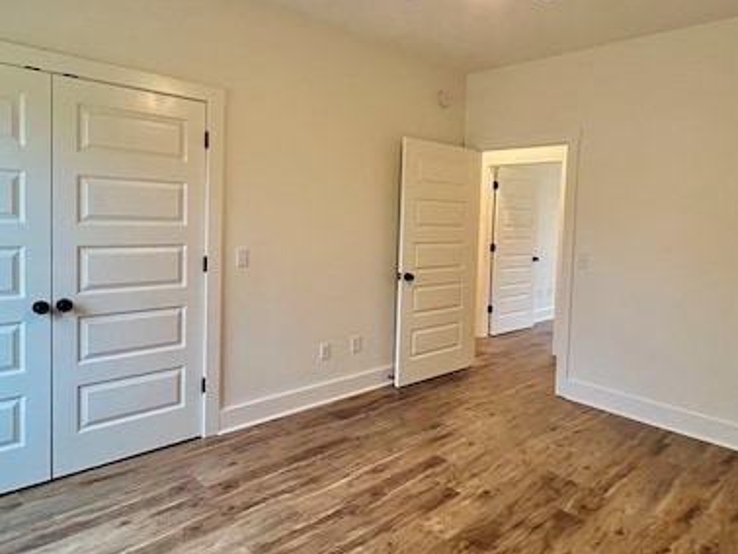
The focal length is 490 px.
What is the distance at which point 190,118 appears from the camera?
297 centimetres

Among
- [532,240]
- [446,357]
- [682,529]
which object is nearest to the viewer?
[682,529]

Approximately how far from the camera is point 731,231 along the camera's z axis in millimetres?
3035

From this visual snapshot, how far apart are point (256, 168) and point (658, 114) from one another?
2838 millimetres

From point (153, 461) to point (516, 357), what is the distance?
11.6 ft

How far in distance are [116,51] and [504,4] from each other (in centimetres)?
228

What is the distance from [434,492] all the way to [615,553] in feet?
2.90

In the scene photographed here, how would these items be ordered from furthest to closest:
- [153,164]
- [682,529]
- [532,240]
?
[532,240] → [153,164] → [682,529]

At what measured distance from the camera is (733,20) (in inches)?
114

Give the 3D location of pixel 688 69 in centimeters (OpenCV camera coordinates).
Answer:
(219, -143, 312)

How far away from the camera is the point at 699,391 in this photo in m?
3.26

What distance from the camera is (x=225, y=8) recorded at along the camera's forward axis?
9.96ft

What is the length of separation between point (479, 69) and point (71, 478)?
4217 millimetres

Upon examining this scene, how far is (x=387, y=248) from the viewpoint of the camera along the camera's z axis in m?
4.14

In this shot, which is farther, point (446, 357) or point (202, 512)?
point (446, 357)

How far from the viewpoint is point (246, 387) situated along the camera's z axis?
3460 mm

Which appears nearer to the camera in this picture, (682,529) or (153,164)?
(682,529)

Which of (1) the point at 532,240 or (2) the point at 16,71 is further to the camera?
(1) the point at 532,240

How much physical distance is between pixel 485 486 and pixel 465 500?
0.18 metres

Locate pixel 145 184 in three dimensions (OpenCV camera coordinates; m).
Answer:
(-1.25, -0.54, 2.88)

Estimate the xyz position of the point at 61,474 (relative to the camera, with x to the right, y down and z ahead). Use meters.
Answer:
(-1.60, 1.03, 2.81)

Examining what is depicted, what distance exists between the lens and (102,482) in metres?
2.78

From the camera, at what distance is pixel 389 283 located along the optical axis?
4.21 m
